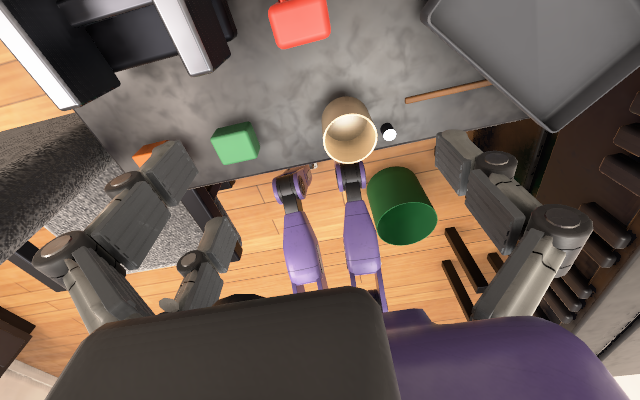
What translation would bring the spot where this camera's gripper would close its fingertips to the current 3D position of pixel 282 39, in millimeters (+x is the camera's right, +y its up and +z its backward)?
(-38, 150, -125)

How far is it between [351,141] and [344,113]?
0.09 meters

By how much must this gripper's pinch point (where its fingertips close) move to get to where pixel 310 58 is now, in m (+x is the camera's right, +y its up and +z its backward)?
(-0.013, 0.182, -0.222)

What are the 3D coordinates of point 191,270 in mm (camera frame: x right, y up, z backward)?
(-67, -37, -141)

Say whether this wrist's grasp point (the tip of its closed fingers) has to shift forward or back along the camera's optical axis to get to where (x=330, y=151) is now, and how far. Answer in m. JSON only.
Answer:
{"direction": "forward", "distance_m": 0.246}

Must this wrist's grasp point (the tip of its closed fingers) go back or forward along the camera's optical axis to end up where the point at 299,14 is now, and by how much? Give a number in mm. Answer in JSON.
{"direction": "forward", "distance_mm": 112}

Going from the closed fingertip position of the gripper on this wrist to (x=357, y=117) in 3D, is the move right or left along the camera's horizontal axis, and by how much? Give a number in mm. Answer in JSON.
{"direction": "right", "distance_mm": 60}

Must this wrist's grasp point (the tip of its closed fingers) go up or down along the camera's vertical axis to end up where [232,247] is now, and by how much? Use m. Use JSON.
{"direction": "down", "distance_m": 0.046}

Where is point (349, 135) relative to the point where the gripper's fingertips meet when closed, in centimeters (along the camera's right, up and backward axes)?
(4.9, 9.1, -29.2)

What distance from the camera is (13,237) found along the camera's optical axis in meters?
0.35

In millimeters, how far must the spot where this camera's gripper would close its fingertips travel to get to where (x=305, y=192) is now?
763

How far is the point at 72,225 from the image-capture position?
83.1cm

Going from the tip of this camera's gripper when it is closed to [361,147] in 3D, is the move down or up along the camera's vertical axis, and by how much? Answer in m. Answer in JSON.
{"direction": "up", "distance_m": 0.066}

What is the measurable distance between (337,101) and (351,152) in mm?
78

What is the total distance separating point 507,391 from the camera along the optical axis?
33 mm

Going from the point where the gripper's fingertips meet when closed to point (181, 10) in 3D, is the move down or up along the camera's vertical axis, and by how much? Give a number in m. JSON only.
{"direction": "up", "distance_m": 0.153}

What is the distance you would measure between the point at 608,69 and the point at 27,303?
331.5 cm

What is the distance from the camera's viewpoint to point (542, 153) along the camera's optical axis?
84.1cm

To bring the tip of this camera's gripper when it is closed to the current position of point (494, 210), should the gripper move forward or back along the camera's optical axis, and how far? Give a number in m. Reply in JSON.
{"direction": "back", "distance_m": 0.054}

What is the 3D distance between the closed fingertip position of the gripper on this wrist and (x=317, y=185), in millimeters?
1312
